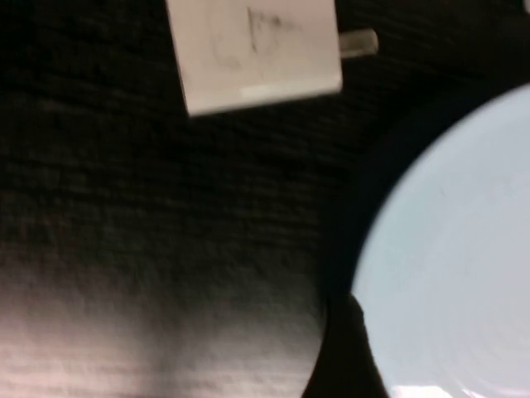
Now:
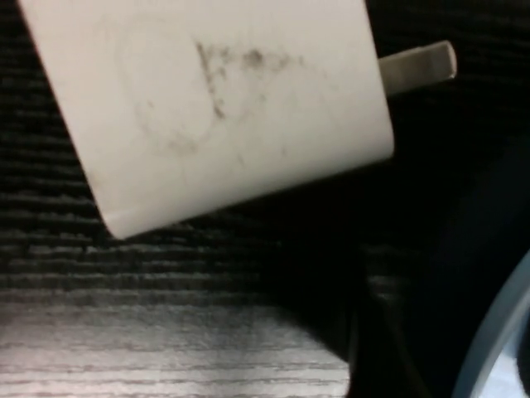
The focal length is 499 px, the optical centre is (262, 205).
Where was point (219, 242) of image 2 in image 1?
[228, 146]
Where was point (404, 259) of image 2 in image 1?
[338, 171]
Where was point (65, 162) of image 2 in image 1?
[141, 82]
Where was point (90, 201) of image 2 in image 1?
[154, 107]
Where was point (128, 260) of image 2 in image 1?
[171, 150]
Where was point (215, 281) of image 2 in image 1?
[223, 170]
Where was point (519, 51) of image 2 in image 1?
[417, 53]
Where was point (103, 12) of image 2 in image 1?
out of view
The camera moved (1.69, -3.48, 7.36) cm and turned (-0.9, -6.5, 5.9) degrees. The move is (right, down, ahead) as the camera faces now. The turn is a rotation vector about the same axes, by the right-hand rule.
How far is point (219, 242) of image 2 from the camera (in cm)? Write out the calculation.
Match in image 1: (228, 146)
Lens distortion: small
With the camera's turn undone = (228, 146) rotated by (0.9, 6.5, -5.9) degrees = (278, 139)
Shift in y = 139 − 242 = -103 px
Pixels from centre = 139 − 205 = -66 px
Depth = (focal length × move down − pixels from centre × move ahead) / shift = (499 × (-3.48) − (-66) × 7.36) / (-103) = (-1736.52 − (-485.76)) / (-103) = -1250.76 / (-103) = 12.1 cm
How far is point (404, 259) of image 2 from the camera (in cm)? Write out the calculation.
Match in image 1: (338, 171)
Lens distortion: small
With the camera's turn undone = (338, 171) rotated by (0.9, 6.5, -5.9) degrees = (393, 151)
Shift in y = 151 − 259 = -108 px
Pixels from centre = 151 − 205 = -54 px
Depth = (focal length × move down − pixels from centre × move ahead) / shift = (499 × (-3.48) − (-54) × 7.36) / (-108) = (-1736.52 − (-397.44)) / (-108) = -1339.08 / (-108) = 12.4 cm
